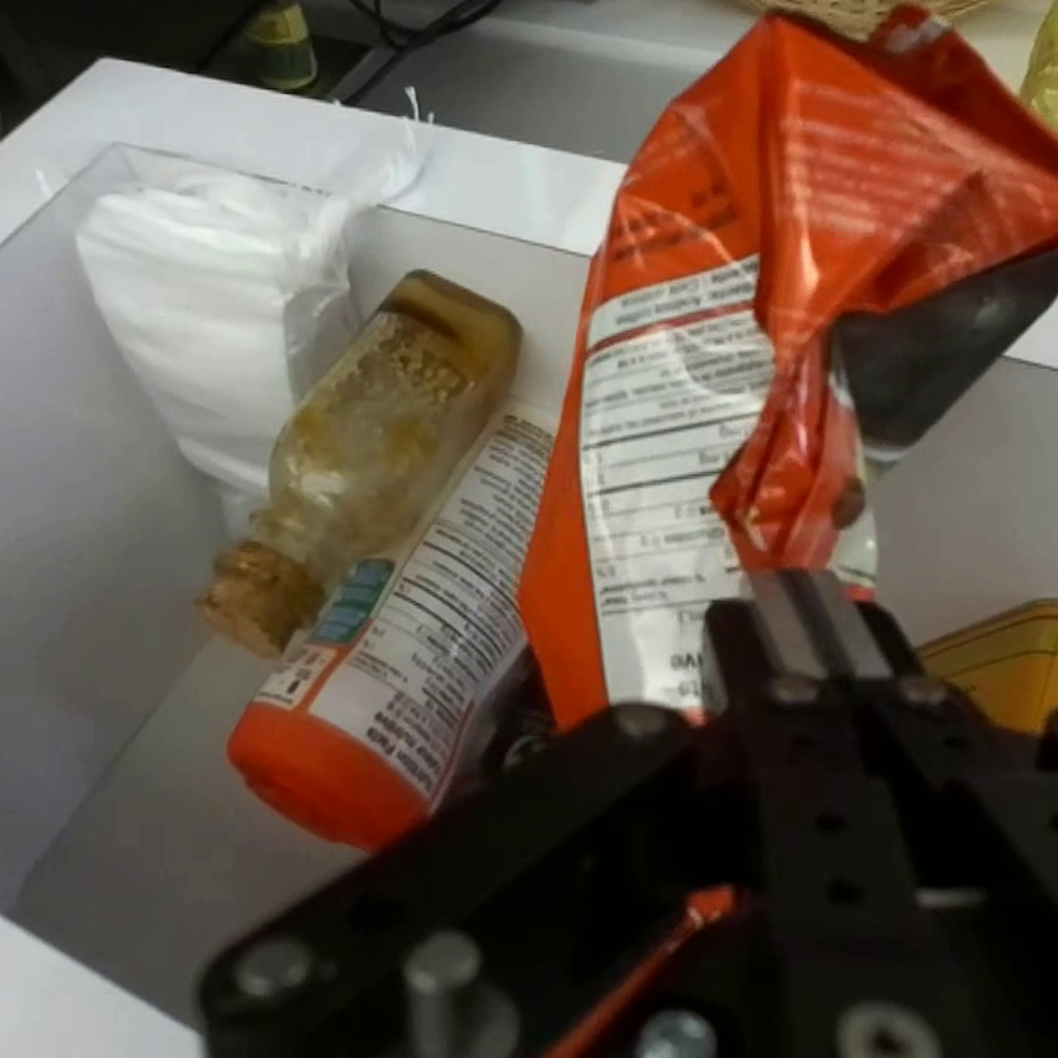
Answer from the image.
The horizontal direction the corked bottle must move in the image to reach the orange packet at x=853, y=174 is right.
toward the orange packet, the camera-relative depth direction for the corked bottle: closer
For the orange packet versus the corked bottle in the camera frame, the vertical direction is up.
